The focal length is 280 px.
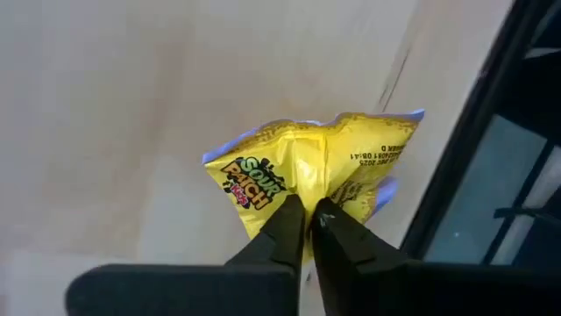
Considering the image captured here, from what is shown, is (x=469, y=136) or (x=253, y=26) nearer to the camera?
(x=253, y=26)

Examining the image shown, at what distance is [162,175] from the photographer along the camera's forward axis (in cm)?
11.8

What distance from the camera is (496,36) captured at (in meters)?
0.14

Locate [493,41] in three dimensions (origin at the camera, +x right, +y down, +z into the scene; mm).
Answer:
(106, -59, 140)

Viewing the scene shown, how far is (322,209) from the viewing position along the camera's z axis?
9.0 cm

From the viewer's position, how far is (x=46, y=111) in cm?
10.0

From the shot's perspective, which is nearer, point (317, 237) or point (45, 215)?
point (317, 237)

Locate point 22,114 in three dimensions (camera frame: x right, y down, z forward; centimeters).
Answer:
(-9.1, -1.6, 9.9)

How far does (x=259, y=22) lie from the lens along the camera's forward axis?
0.11 metres

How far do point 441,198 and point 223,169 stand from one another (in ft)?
0.41

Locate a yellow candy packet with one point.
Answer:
[262,167]

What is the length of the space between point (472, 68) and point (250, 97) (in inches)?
4.50

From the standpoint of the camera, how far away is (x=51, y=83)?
9.8 centimetres

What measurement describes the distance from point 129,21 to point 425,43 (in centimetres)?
12.5

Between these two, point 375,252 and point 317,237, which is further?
point 317,237

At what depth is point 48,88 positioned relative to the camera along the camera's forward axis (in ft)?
0.32

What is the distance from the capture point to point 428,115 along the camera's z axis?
14.3 centimetres

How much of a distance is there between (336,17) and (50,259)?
0.15 metres
